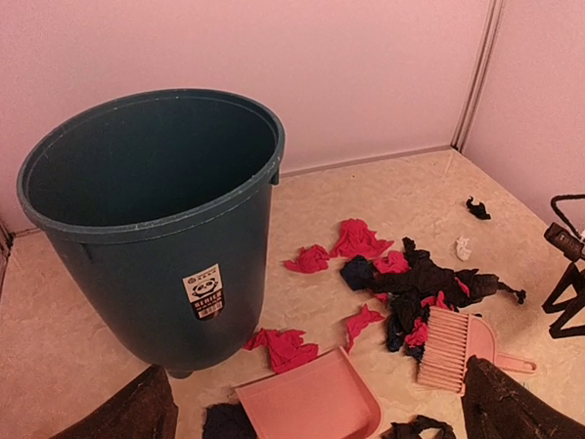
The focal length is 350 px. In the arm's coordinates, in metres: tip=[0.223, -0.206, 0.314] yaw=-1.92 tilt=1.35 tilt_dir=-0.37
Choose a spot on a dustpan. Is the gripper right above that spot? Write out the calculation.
Dustpan: pixel (318, 405)
Going straight down, the gripper lands: below the picture
Offset right in the picture: about 0.037 m
Offset up in the picture: about 0.103 m
Picture right, in the arm's axes = (cos(yaw), sin(yaw)) = (cos(-1.92), sin(-1.92)) = (-0.342, -0.940)
Picture up, in the arm's axes = (-sin(yaw), cos(yaw)) = (0.940, -0.342)
Move = offset right * picture right + offset up * picture up = 0.037 * (-0.342, -0.940) + 0.103 * (0.940, -0.342) = (0.084, -0.070) m
Target = tip + move = (0.223, -0.206) + (0.084, -0.070) = (0.307, -0.276) m
Length of the move = sqrt(0.084^2 + (-0.070)^2) = 0.109 m
Lined up (within 0.02 m)? 0.109 >= 0.02, so no
